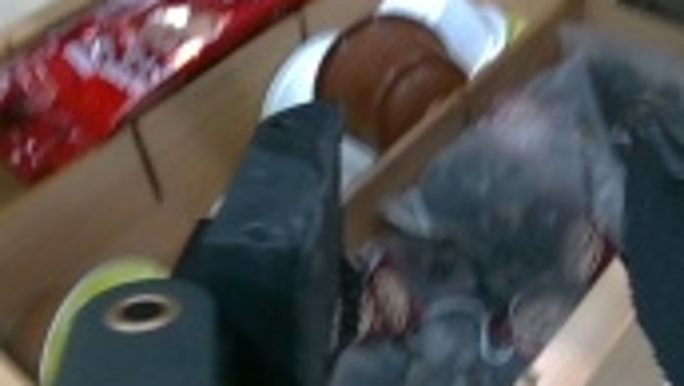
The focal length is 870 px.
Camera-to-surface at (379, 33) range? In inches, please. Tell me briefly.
It's about 11 in away.
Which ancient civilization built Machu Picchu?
The Inca
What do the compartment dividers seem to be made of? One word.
Wood
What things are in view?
Red shiny packet, brown rounded object, clear plastic bag, dark gripper parts, wooden dividers
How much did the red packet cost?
I can't tell its price from the photo.
